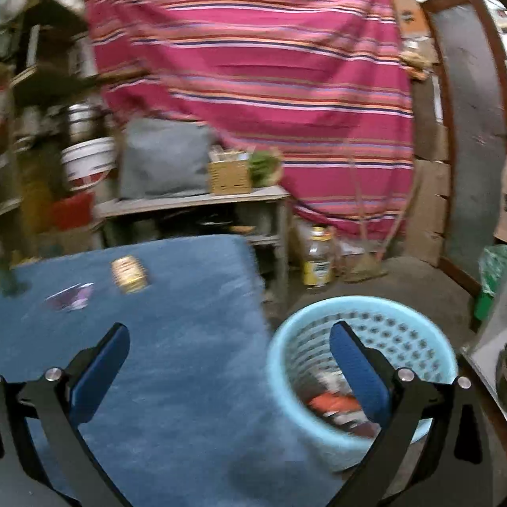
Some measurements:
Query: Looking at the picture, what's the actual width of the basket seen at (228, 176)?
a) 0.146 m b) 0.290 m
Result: a)
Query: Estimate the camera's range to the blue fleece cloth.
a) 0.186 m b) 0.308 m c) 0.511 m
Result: a)
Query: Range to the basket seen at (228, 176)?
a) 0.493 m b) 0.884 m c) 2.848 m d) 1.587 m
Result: b)
